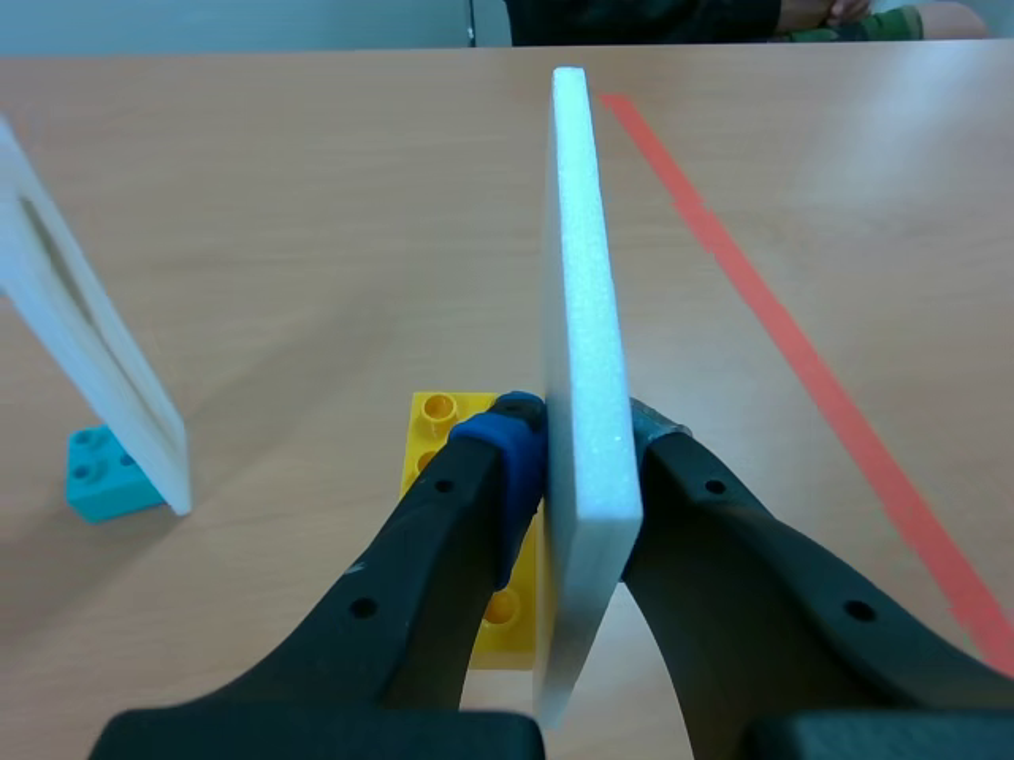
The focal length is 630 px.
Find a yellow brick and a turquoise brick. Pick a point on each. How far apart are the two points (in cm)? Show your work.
Yellow brick: pixel (504, 637), depth ≈ 12.9 cm
Turquoise brick: pixel (103, 471), depth ≈ 23.0 cm
Difference across the image ≈ 15.2 cm
Depth difference = 23.0 − 12.9 = 10.1 cm
Straight-line distance = √(difference across the image² + depth difference²) = √(15.2² + 10.1²) = 18.2 cm
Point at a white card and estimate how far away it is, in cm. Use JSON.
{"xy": [583, 380], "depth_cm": 8.2}
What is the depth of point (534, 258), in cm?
35.6
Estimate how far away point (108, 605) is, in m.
0.219
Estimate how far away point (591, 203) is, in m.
0.104
